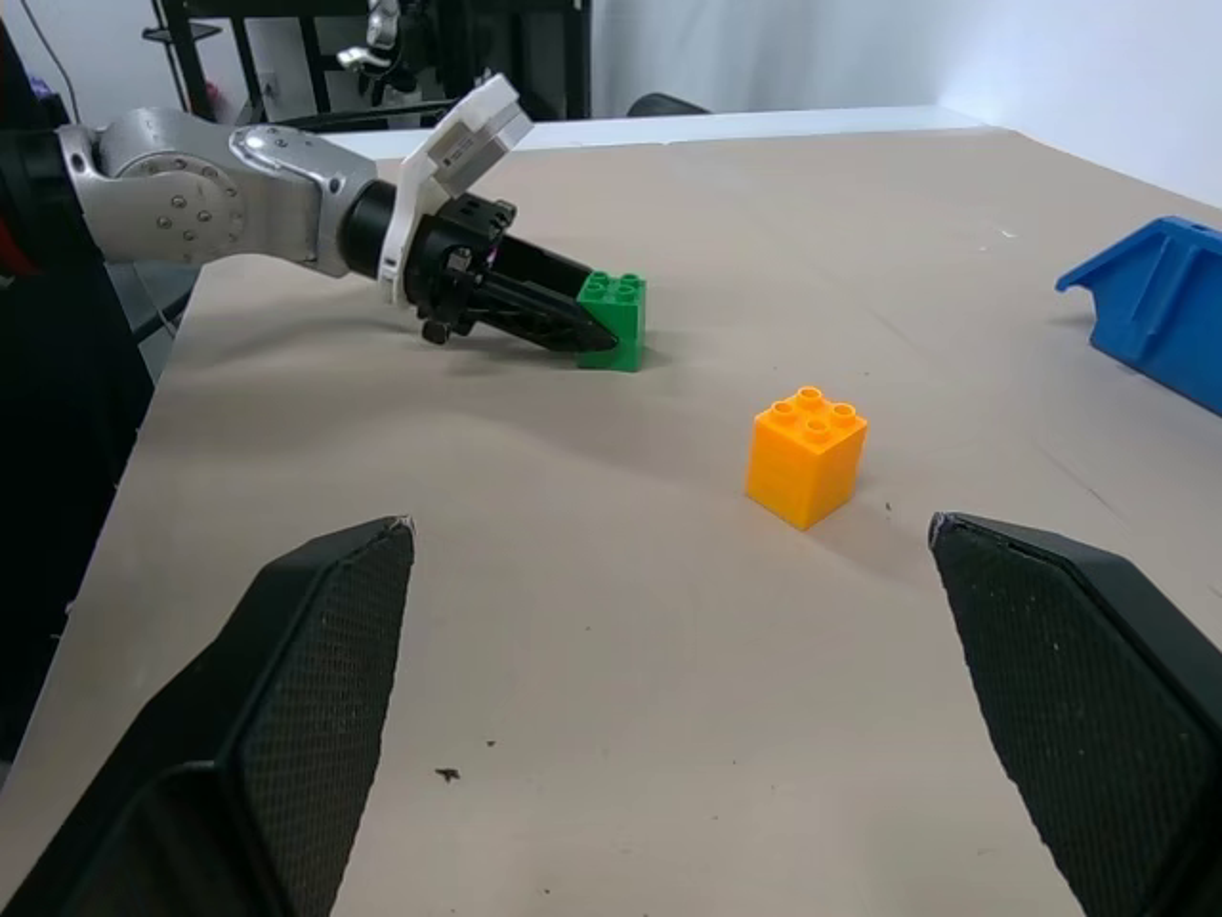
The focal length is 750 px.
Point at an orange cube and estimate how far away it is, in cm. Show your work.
Position in the image: (808, 440)
Edges: (788, 521), (818, 393)
Apparent size = √((818 − 788)² + (521 − 393)²) = 131 px
True size ≈ 5.2 cm
Depth = focal length × true size ÷ apparent size = 750 × 5.2 ÷ 131 = 29.8 cm
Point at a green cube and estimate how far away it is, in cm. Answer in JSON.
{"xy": [613, 300], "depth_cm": 36.9}
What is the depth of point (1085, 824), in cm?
7.1
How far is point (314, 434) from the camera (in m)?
0.333
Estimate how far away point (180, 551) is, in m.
0.280
